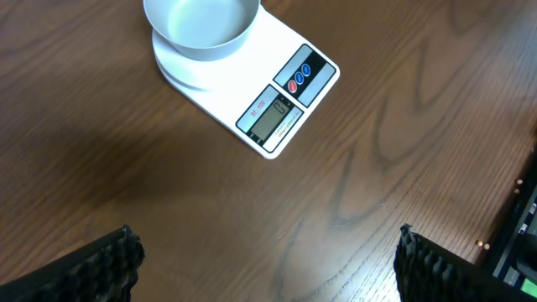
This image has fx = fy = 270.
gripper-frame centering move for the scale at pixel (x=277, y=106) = 8 mm right, 24 mm down
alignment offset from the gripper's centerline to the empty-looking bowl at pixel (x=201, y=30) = 82 mm left, 59 mm up
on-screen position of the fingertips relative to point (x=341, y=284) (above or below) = above
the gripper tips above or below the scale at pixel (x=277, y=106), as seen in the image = below
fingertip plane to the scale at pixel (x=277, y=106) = 250 mm
